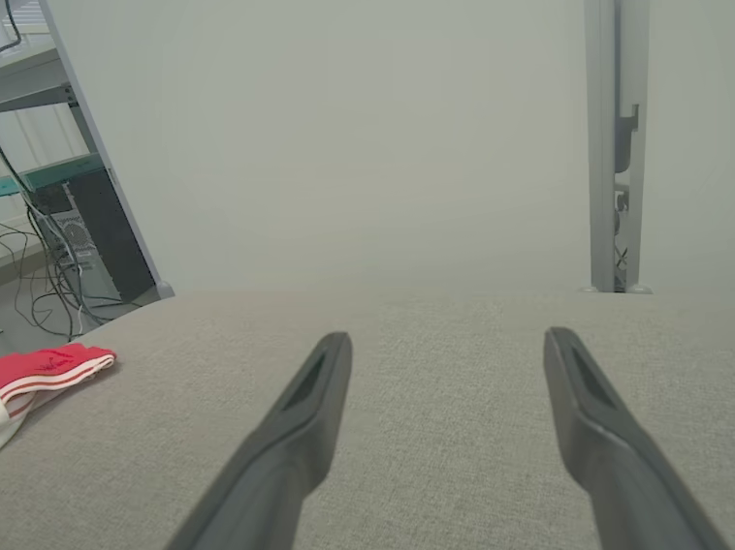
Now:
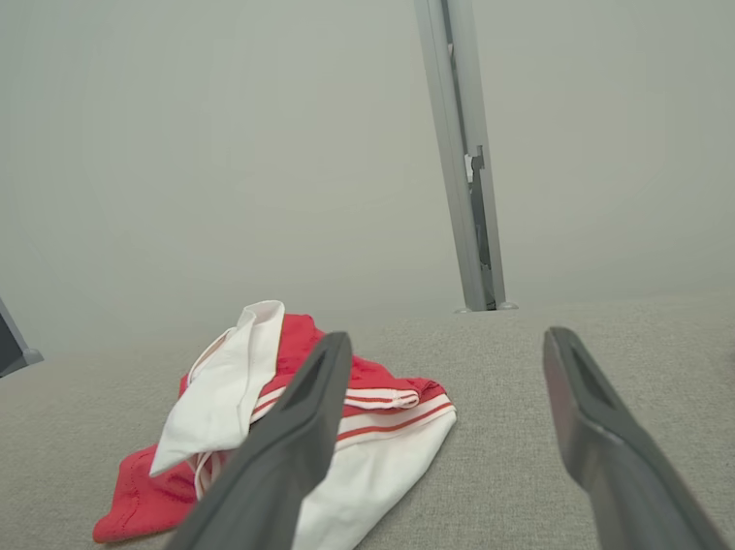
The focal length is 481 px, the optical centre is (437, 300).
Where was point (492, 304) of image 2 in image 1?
[620, 285]
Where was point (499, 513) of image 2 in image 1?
out of view
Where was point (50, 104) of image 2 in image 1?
[195, 45]
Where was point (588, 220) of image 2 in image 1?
out of view
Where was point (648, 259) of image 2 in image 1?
out of view
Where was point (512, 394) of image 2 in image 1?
[694, 400]
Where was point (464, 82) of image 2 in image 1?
[628, 29]
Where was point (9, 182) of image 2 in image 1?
[153, 122]
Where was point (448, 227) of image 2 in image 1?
[584, 194]
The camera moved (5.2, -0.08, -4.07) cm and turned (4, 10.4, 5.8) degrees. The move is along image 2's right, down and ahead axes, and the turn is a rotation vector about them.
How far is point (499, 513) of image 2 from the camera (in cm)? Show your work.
In image 1: out of view, so can't triangulate
Estimated depth ≈ 25.0 cm
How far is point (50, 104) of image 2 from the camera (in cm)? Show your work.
In image 1: (195, 45)
Lens distortion: too large to triangulate
Estimated depth ≈ 78.3 cm
